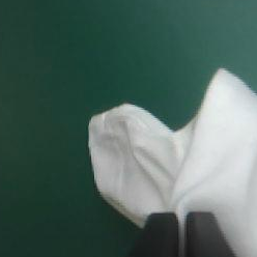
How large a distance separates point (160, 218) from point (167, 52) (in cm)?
15.2

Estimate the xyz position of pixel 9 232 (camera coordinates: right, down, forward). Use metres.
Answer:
(-0.058, 0.052, 0.265)

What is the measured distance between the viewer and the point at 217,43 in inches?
9.64

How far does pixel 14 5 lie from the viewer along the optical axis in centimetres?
28.3

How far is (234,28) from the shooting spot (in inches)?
9.57

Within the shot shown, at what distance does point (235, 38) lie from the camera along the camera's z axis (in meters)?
0.242

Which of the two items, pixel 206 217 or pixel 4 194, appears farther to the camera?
pixel 4 194

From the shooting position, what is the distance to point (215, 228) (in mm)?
106

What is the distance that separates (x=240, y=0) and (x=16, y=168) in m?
0.141

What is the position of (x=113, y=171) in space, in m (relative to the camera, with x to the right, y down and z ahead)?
(-0.007, 0.020, 0.246)

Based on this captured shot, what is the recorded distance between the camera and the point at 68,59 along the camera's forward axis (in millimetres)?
269

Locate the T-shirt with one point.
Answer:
(195, 151)

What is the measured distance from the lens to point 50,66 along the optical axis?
0.271 metres

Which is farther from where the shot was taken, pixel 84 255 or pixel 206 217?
pixel 84 255

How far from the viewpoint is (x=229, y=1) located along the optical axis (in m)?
0.246

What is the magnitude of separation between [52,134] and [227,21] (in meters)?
0.105

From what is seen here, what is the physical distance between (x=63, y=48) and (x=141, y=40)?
42 millimetres
